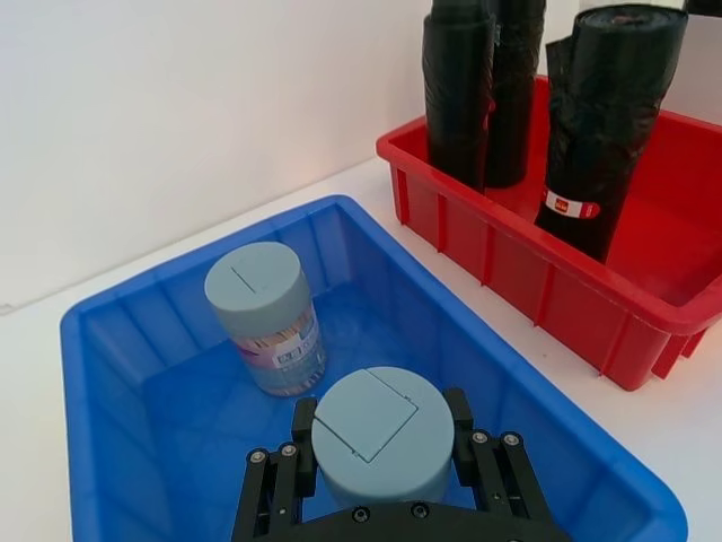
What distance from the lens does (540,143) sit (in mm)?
402

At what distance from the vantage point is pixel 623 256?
0.308 m

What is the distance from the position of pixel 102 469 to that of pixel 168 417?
86mm

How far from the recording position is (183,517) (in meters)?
0.213

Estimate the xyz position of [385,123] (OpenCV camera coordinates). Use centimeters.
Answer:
(2.2, -14.1, 44.4)

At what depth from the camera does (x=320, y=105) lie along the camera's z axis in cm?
39.3

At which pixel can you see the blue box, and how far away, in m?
(531, 407), 0.173 m

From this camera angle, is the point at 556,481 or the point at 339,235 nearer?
the point at 556,481

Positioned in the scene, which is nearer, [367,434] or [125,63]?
[367,434]

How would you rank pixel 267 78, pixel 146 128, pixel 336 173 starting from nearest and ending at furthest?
pixel 146 128, pixel 267 78, pixel 336 173

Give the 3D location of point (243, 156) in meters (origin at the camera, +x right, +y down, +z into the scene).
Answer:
(-0.102, -0.092, 0.379)

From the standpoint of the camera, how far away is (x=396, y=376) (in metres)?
0.162

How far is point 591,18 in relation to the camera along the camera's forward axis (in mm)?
198

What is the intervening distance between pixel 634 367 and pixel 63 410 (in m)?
0.329

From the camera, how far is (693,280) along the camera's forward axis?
28.6 cm

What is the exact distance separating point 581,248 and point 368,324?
0.446 ft

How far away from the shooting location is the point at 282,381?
0.240m

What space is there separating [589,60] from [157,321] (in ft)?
0.851
